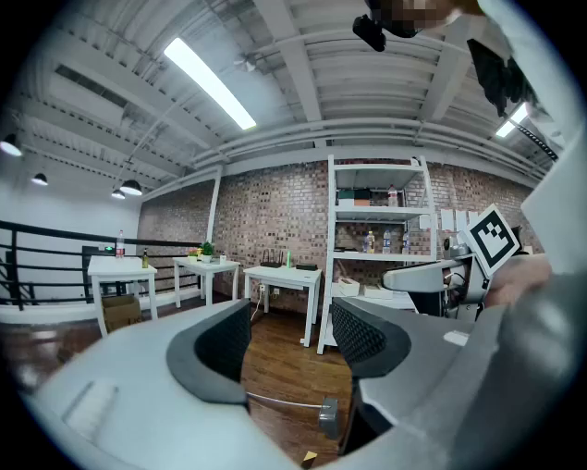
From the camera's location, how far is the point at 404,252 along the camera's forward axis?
1.20 m

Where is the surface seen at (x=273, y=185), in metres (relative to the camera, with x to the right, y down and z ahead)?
(-0.331, -0.807, 2.182)

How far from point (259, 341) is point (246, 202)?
2.06 m

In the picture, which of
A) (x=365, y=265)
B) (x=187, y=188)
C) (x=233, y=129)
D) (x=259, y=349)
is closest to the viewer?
(x=259, y=349)

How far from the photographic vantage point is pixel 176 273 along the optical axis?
1.61 m

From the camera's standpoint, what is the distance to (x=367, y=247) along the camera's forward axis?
1.22 meters

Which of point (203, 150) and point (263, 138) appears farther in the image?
point (203, 150)

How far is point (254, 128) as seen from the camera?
6.513ft

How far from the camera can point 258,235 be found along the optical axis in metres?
2.18

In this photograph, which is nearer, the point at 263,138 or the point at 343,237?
the point at 343,237

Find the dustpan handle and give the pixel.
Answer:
(291,402)

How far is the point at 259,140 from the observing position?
2.07m

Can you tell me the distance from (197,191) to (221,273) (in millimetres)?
1990

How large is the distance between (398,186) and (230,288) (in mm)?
3009

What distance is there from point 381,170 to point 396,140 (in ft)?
3.96

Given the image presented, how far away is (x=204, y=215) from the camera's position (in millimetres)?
2636

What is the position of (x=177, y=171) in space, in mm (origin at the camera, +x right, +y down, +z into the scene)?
(-3073, -1663, 2852)

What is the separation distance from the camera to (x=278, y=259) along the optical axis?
2.04 metres
